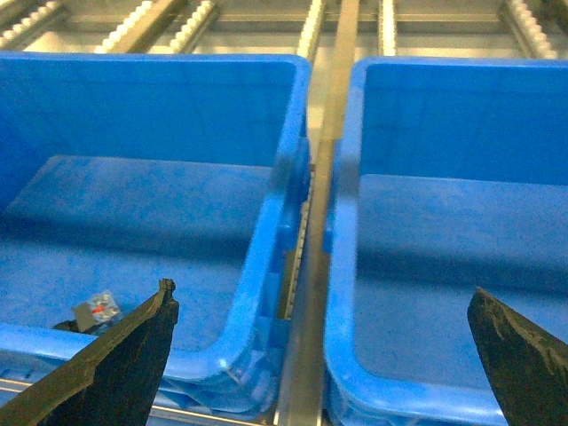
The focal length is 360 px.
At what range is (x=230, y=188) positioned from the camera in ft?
1.54

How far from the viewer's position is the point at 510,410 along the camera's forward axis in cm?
8.4

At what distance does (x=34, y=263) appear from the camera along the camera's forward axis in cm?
42.6

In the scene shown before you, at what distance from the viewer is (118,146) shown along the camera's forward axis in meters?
0.50

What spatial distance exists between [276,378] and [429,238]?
23.0 centimetres

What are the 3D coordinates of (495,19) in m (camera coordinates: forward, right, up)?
(0.835, 0.484, 0.479)

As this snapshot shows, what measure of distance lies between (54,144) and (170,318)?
0.55 m

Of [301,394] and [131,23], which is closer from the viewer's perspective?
[301,394]

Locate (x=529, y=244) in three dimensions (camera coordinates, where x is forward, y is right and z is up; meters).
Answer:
(0.397, 0.268, -0.025)

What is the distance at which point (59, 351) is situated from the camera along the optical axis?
0.19 m

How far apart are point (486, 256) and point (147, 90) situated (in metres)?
0.43

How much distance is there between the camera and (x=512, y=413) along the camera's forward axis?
0.08 metres

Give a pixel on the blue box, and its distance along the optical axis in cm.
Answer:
(267,223), 23.4 cm

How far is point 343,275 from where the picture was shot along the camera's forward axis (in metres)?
0.21

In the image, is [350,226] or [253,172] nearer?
[350,226]

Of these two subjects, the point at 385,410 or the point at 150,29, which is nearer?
the point at 385,410

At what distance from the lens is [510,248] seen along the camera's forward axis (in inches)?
15.52

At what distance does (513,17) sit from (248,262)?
2.983ft

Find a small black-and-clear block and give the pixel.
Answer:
(93,311)
